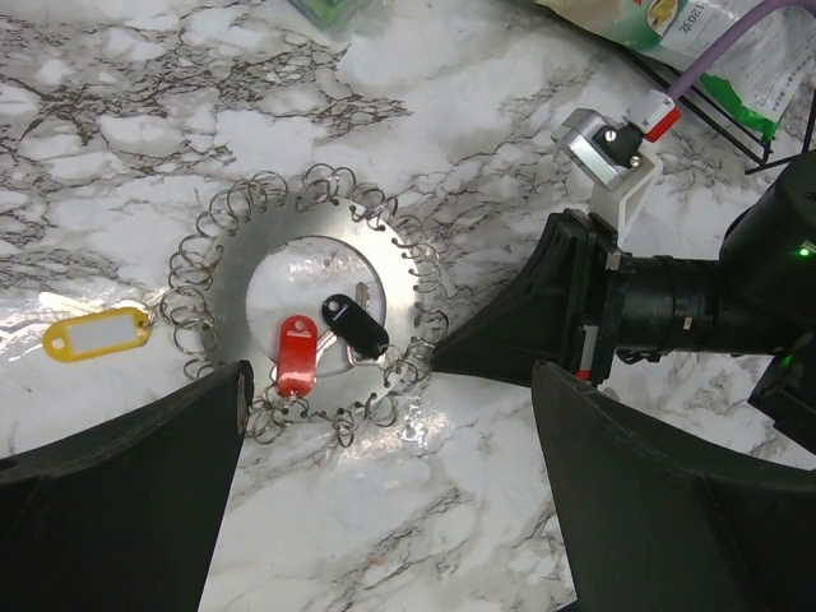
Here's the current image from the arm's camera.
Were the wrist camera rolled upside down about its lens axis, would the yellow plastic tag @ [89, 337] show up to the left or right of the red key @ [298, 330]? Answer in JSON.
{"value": "right"}

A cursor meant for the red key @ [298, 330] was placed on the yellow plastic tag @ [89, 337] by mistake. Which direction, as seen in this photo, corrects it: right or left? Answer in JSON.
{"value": "right"}

